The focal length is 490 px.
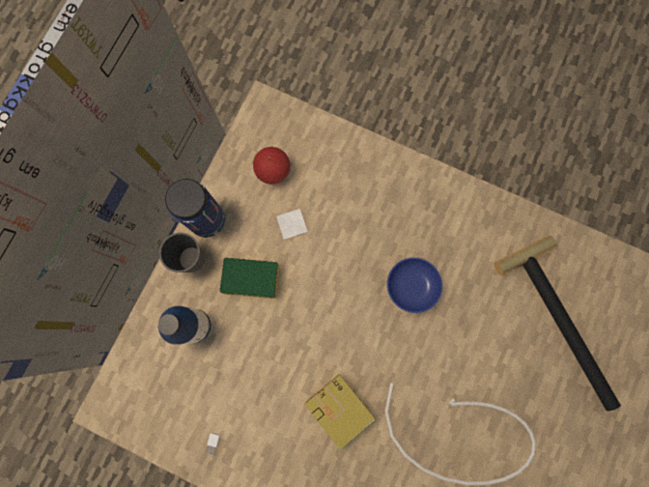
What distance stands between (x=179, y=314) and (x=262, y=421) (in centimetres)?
24.6

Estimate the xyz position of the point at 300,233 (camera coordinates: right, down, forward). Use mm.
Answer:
(-44, -19, 887)

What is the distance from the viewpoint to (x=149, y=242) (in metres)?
1.236

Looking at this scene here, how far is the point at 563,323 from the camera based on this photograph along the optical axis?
845mm

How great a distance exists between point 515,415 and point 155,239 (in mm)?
925

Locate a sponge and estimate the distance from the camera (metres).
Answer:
(249,277), 0.841 metres

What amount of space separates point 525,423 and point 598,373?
0.147 m

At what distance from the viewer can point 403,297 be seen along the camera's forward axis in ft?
2.856

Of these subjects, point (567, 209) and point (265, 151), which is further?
point (567, 209)

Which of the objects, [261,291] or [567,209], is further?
[567,209]

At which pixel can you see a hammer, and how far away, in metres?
(559, 313), 0.847 metres

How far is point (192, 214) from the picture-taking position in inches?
29.31

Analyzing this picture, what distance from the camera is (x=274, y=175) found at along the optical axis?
85.9cm

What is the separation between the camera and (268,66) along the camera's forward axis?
5.374 feet

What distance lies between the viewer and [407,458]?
2.695 feet

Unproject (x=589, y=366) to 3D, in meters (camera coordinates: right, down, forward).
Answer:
(0.446, 0.207, 0.832)

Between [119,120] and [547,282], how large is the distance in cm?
81.1

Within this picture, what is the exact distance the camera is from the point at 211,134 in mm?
1311

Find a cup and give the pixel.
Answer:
(182, 253)
